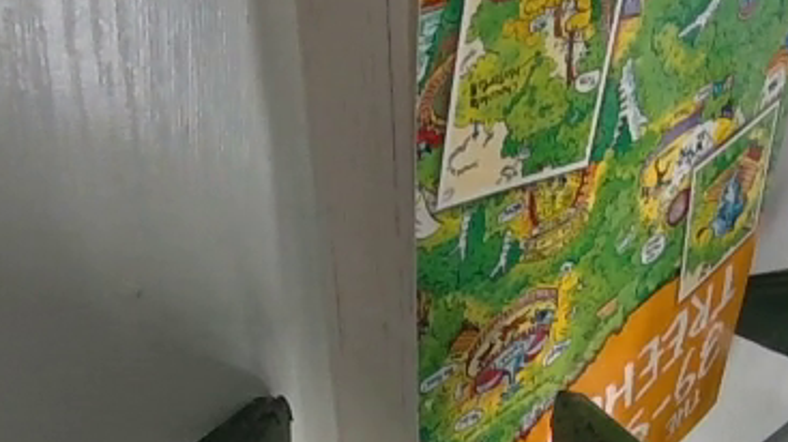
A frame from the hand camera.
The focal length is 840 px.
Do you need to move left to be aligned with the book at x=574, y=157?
Nope
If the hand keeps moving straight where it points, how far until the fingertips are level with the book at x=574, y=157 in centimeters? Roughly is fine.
3cm
